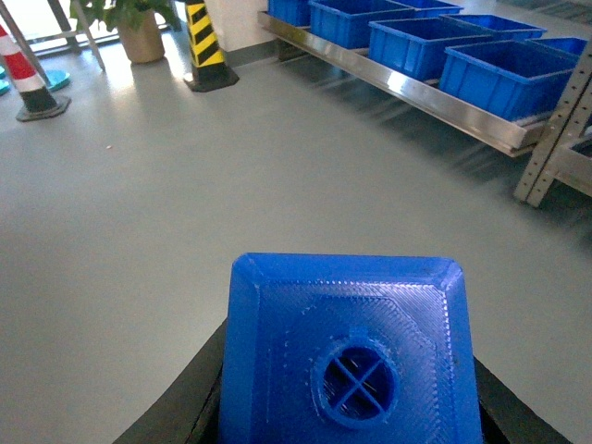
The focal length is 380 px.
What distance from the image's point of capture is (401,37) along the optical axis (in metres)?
1.564

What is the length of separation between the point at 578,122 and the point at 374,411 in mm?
1522

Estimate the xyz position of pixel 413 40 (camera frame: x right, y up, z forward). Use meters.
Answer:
(0.448, 0.780, 1.519)

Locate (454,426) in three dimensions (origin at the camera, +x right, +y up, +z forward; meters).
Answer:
(0.025, -0.033, 0.062)

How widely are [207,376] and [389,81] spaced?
176.3 centimetres

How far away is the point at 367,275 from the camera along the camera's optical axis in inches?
2.67

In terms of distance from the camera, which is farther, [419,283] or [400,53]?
[400,53]

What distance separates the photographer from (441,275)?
0.227ft

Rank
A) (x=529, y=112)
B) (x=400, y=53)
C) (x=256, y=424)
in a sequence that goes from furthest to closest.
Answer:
(x=400, y=53) → (x=529, y=112) → (x=256, y=424)

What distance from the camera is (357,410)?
6.4 cm

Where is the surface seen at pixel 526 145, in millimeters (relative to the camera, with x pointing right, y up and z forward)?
(800, 305, 1329)

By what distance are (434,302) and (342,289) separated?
1.7 centimetres

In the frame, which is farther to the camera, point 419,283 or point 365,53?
point 365,53

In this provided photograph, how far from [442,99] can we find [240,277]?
1585 millimetres

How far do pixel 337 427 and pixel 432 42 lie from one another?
171.1cm

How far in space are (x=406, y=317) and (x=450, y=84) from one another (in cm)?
161.2

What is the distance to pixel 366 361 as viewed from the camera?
0.211 feet

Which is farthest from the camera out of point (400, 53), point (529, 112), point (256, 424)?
point (400, 53)

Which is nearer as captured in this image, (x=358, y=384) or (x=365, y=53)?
(x=358, y=384)

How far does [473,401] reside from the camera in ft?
0.209

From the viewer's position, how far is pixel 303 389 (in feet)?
0.206

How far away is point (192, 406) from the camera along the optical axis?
6.4 cm

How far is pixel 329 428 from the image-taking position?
0.205 ft
